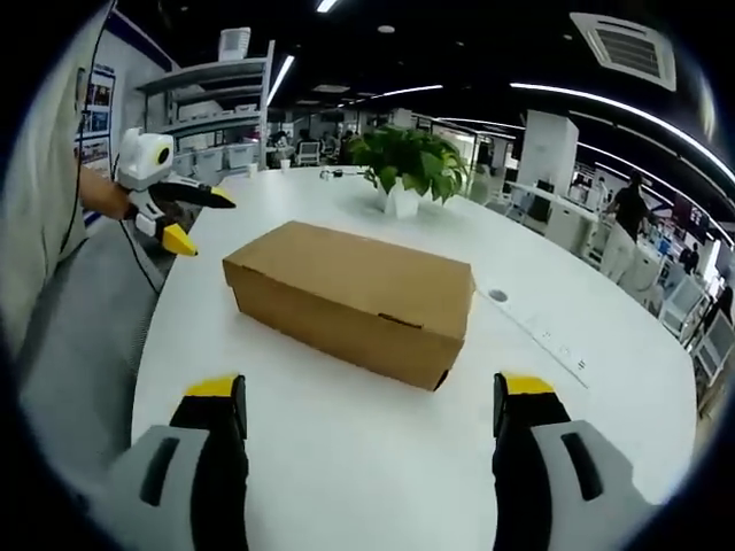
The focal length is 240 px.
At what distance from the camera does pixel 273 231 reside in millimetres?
352

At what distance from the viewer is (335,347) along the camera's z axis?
0.26m

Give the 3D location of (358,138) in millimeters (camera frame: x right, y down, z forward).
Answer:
(-32, -425, 687)

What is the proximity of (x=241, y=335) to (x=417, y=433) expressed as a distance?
24.7 cm

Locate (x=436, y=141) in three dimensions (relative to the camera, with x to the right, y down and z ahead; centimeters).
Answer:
(19.4, -37.1, 60.1)

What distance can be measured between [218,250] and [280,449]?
457 millimetres

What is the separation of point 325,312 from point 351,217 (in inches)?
20.02

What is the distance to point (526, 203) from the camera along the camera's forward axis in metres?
3.77

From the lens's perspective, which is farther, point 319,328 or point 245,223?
point 245,223

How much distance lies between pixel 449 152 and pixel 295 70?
548.8 centimetres

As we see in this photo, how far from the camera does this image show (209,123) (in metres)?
1.64

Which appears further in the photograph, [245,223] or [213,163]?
[213,163]

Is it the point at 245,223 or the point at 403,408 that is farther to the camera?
the point at 245,223

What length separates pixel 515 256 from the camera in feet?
1.90

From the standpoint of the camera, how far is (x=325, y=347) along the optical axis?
27.2 centimetres

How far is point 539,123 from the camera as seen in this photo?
140.45 inches

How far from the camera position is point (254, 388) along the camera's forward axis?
0.22m

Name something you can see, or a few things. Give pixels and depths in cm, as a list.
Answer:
- box [350,299]: 22.9 cm
